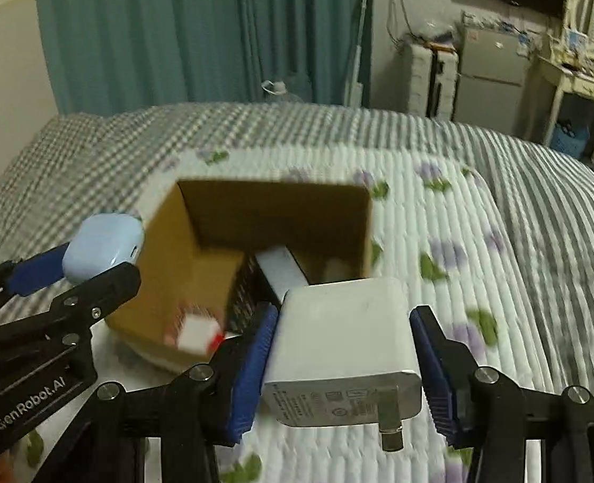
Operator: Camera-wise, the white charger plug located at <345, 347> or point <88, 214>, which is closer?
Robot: The white charger plug located at <345, 347>
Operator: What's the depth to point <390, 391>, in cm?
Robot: 8.4 cm
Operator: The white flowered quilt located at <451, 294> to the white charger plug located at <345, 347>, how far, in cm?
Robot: 27.4 cm
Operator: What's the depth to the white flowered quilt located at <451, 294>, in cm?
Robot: 32.3 cm
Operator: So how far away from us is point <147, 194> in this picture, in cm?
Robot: 49.2 cm
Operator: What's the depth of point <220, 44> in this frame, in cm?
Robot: 178.7 cm
